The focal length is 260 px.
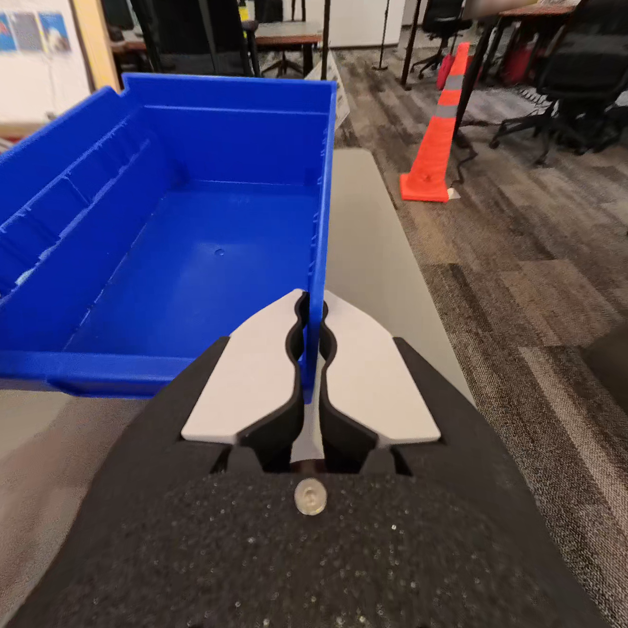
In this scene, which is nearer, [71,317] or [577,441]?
[71,317]

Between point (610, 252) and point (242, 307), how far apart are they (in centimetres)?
198.5

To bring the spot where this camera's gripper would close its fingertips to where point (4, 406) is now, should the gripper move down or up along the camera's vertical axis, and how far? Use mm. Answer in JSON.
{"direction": "down", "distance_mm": 92}

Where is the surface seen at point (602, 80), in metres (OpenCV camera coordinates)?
(1.853, -1.500, 1.693)

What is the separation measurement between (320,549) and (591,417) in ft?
4.17

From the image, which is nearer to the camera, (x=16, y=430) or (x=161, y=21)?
(x=16, y=430)

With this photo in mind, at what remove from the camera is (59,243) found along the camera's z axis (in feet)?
0.64

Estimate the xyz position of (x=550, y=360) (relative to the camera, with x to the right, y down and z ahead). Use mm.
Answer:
(900, 178, 1000)

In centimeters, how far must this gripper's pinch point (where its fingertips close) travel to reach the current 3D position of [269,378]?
7.2

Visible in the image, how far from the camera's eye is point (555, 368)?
980mm

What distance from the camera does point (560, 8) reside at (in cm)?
151.5

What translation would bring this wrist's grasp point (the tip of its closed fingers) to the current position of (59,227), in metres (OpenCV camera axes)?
(-0.190, -0.055, 0.055)

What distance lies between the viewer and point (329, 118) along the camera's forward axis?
0.21m

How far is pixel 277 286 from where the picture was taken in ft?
0.78

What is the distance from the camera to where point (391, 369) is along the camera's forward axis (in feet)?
0.27

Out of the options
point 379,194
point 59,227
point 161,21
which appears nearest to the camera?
point 59,227

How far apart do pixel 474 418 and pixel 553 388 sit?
1.21 metres

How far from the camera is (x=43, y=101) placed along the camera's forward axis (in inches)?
13.23

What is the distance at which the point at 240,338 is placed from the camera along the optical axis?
0.09 meters

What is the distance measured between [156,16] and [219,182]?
1556 mm

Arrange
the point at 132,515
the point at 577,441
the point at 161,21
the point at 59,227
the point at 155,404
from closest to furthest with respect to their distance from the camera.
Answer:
the point at 132,515 → the point at 155,404 → the point at 59,227 → the point at 577,441 → the point at 161,21

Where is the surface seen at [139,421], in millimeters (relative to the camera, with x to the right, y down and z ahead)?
(-44, 27, 66)

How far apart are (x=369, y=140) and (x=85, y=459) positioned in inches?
109.42

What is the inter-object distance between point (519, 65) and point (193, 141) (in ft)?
15.96

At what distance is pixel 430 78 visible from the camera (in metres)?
3.62

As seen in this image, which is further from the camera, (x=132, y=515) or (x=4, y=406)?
(x=4, y=406)

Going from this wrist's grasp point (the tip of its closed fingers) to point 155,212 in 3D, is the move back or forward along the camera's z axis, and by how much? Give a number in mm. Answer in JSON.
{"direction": "forward", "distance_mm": 152}
